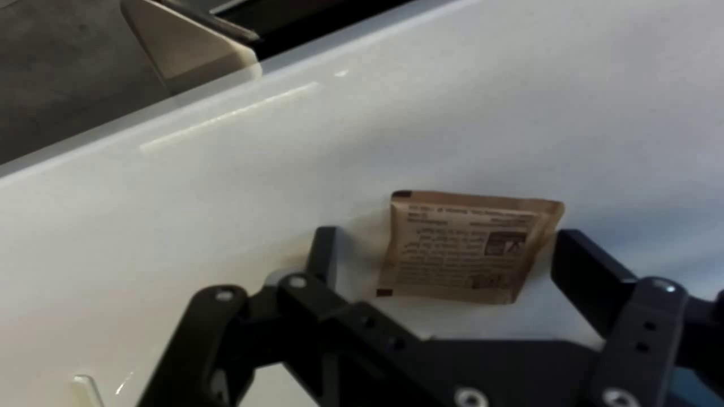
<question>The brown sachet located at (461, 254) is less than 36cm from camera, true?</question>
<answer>Yes.</answer>
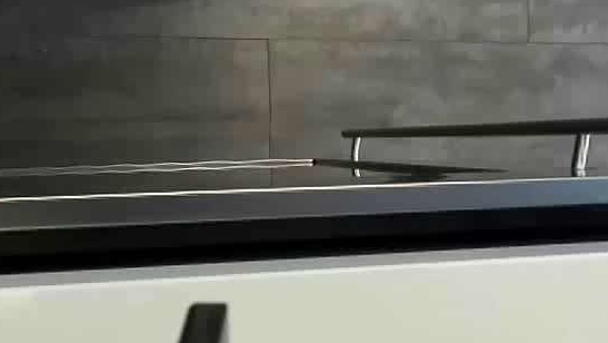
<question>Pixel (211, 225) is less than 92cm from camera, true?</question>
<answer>Yes.</answer>
